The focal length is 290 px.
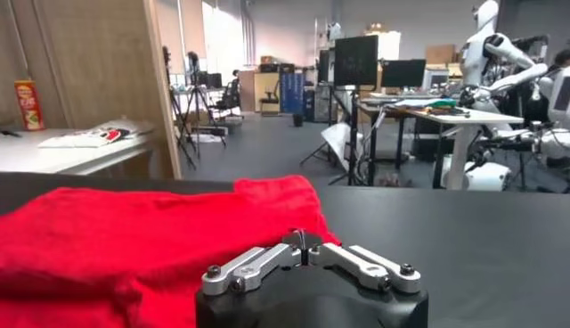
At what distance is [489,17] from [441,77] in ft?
8.645

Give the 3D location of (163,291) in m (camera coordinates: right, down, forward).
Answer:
(-0.118, 0.117, 0.277)

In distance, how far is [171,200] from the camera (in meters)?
0.438

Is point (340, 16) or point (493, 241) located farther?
point (340, 16)

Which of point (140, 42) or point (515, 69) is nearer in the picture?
point (140, 42)

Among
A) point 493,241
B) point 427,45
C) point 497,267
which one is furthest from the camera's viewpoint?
point 427,45

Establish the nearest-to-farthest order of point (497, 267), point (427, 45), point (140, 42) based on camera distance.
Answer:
1. point (497, 267)
2. point (140, 42)
3. point (427, 45)

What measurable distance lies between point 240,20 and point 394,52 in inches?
130.52

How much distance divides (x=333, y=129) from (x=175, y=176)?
2.434 meters

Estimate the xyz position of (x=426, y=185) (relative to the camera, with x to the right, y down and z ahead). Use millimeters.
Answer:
(1308, 158, 2745)

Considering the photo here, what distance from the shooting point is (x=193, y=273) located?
0.953 ft

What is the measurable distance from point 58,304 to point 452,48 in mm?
7257

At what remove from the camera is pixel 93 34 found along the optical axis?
1.301 metres

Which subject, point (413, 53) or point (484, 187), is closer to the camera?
point (484, 187)

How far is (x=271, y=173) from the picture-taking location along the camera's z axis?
3204mm

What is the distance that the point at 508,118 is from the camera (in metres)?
1.319

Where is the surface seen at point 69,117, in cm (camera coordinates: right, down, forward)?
(-105.2, -25.0, 140.7)

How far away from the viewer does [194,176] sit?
10.456ft

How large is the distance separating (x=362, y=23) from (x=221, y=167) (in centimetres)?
468.6

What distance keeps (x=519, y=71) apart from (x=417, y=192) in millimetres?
2504

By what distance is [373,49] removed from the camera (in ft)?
6.366

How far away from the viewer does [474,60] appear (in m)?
2.292

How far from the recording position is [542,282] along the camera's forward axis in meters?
0.294
